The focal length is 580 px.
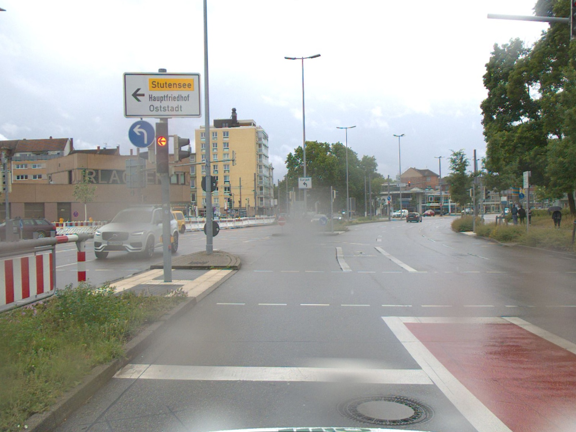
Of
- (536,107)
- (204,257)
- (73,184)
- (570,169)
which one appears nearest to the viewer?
(204,257)

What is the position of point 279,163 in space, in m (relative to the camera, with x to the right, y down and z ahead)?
(-0.62, -3.56, 41.26)

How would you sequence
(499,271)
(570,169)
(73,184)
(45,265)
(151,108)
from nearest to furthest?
(45,265)
(151,108)
(499,271)
(570,169)
(73,184)

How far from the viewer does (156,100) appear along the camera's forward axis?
13.0 metres

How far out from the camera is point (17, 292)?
718 centimetres

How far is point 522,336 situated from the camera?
7.34m

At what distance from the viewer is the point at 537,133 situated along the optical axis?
46165 millimetres

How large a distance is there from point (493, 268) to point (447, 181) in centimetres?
3650

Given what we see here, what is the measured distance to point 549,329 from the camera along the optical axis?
7.75 metres

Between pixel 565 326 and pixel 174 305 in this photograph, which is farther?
pixel 174 305

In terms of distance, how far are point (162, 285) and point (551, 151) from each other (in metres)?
16.7

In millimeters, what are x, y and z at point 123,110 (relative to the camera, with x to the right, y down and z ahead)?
(-3626, -2211, 12844)

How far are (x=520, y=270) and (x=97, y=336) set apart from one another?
508 inches

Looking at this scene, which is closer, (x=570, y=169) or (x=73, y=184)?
(x=570, y=169)

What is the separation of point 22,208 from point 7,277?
52578 millimetres

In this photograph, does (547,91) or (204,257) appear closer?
(204,257)

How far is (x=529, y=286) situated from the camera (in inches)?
496

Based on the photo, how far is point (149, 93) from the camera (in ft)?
42.5

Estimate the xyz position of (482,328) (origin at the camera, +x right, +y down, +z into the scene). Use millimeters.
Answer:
(2628, 1439, 7822)

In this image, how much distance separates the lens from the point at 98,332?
6319 millimetres

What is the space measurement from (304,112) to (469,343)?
118 feet

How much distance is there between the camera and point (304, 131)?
41679mm

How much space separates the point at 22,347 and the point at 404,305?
6206 millimetres
